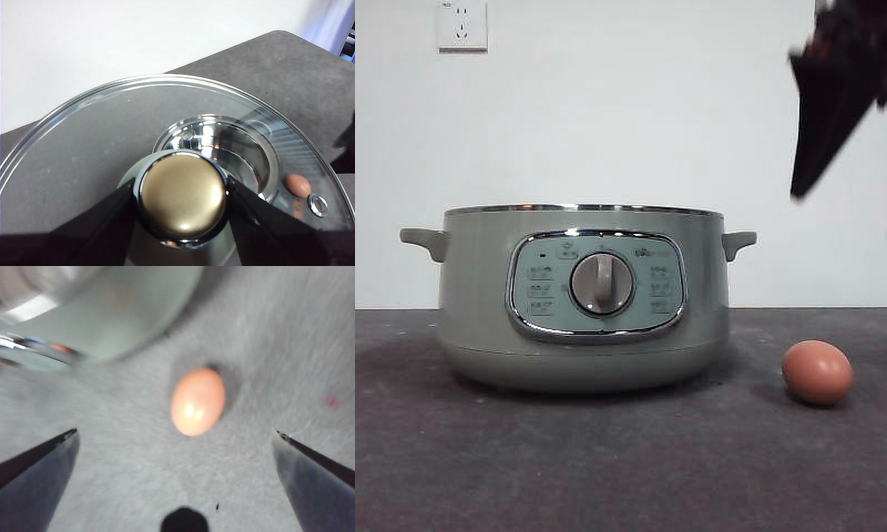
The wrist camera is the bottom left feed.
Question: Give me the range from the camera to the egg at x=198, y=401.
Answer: 0.227 m from the camera.

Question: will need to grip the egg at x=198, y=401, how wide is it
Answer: About 0.045 m across.

